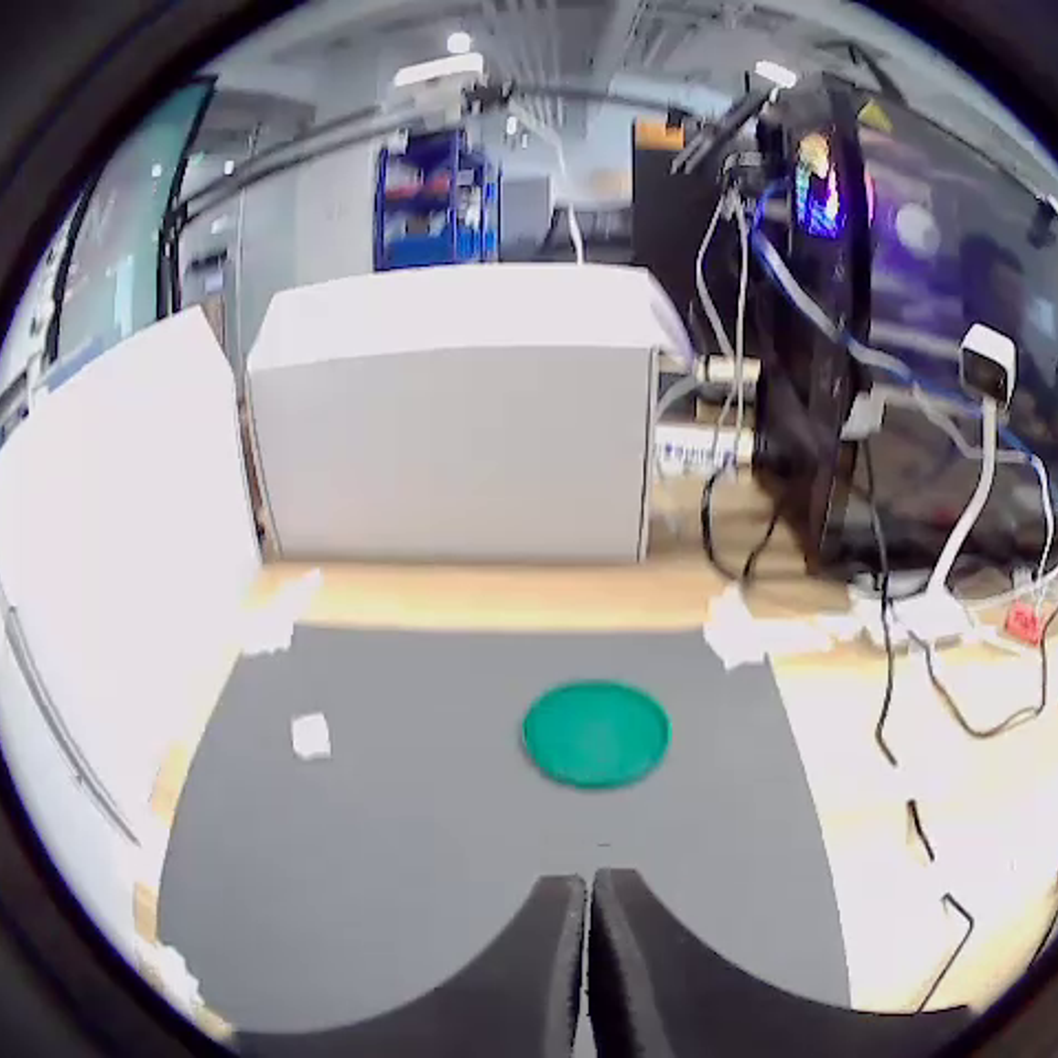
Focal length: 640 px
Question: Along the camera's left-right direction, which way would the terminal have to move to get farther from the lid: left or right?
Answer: left

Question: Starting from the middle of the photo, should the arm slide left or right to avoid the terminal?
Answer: right

